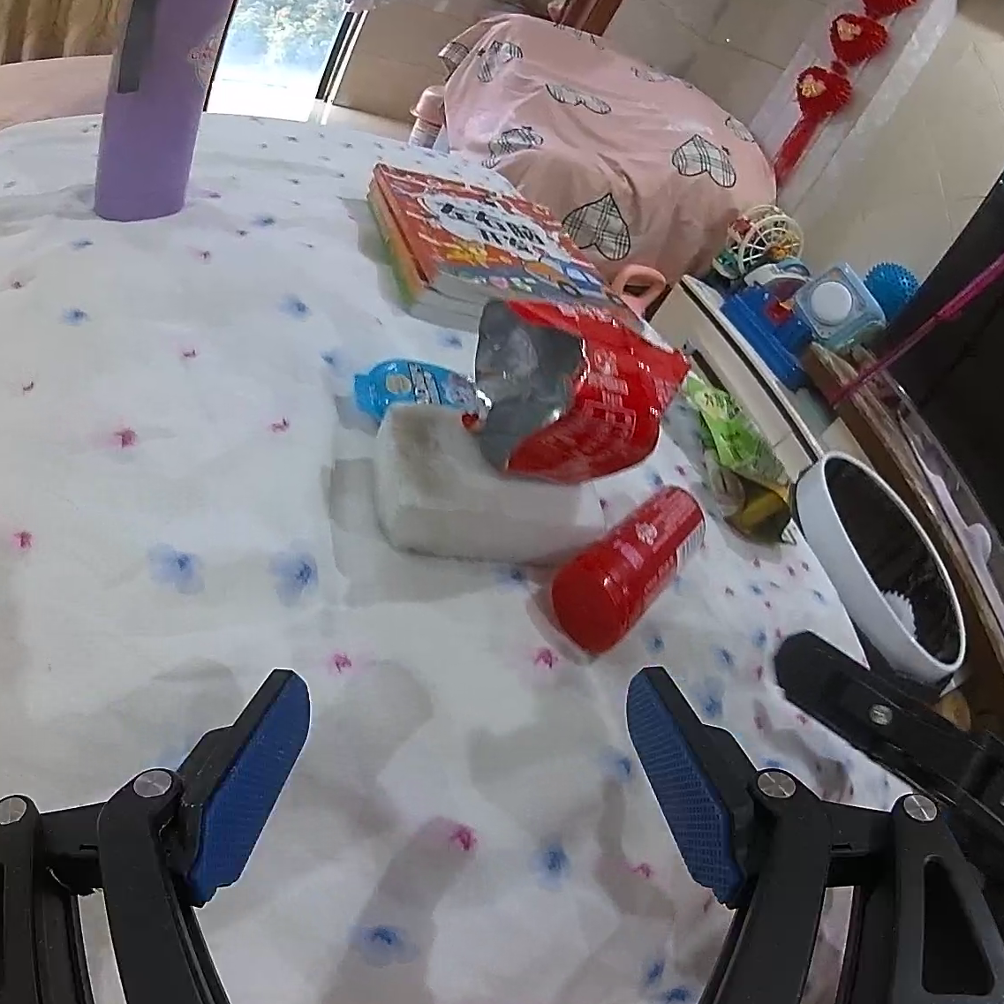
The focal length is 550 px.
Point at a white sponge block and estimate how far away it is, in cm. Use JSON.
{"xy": [442, 502], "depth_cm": 17.0}
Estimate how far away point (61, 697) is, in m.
0.11
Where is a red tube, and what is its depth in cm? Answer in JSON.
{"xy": [604, 589], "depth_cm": 17.8}
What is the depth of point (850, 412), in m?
0.87
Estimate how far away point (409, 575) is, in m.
0.18
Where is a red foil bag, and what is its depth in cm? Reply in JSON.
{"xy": [575, 390], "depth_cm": 14.3}
